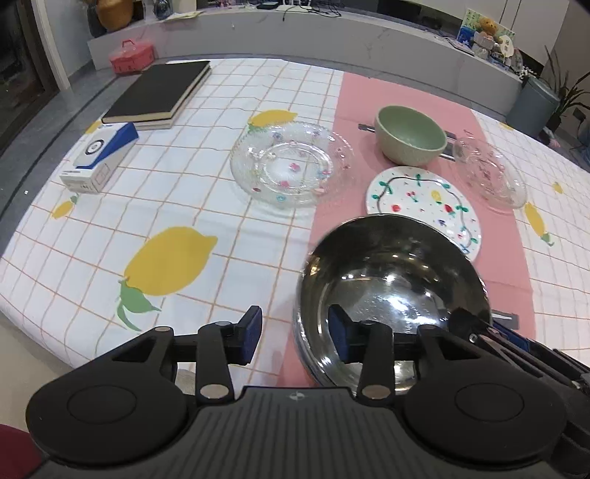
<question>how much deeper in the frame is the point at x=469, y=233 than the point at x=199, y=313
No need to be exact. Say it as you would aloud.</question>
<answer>forty-seven millimetres</answer>
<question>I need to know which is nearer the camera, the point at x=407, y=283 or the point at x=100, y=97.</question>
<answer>the point at x=407, y=283</answer>
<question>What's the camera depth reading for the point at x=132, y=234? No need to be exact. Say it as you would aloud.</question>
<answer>two hundred fifty-eight millimetres</answer>
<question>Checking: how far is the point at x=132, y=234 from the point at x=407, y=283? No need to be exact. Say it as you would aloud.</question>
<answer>two hundred sixty-eight millimetres</answer>
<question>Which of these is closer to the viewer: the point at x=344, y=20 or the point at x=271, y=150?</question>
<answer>the point at x=271, y=150</answer>
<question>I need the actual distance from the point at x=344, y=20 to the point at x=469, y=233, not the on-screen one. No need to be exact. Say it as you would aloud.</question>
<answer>one thousand four hundred fifty-one millimetres</answer>
